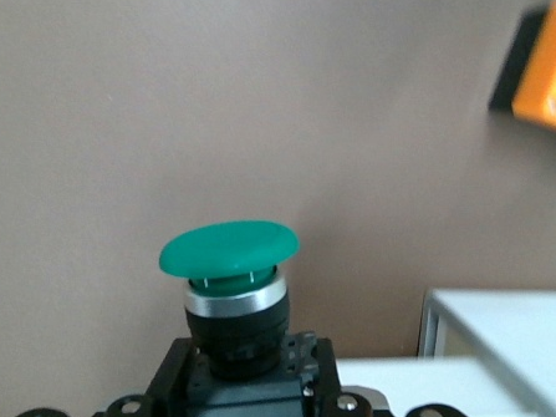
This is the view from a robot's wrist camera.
> Work out which of the spot at (443, 310) and the spot at (493, 366) is closer to the camera.
Between the spot at (443, 310) and the spot at (493, 366), the one closer to the camera is the spot at (493, 366).
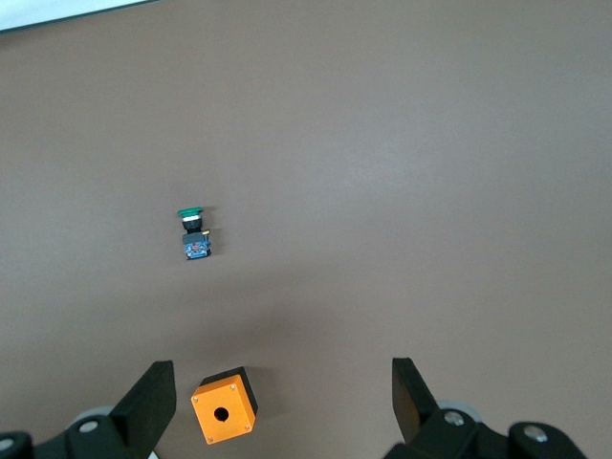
> Work out which of the spot at (172, 406) and the spot at (240, 145) is closer to the camera.
Between the spot at (172, 406) and the spot at (240, 145), the one closer to the camera is the spot at (172, 406).
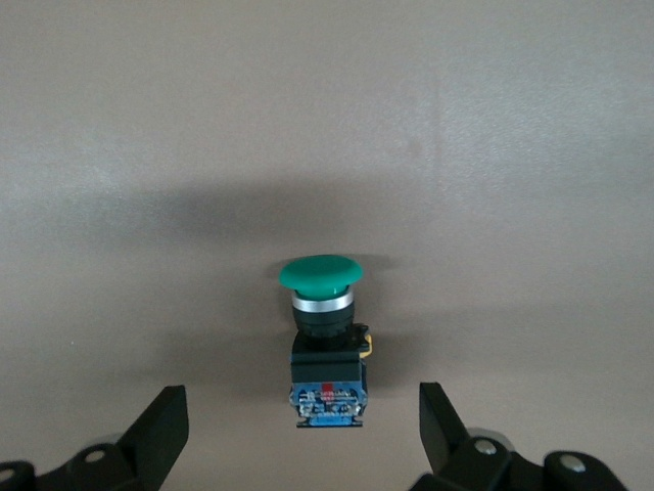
> Work out which of the spot at (371, 261) and the spot at (19, 426) is closer to the camera.
Between the spot at (371, 261) and the spot at (19, 426), the one closer to the camera is the spot at (371, 261).
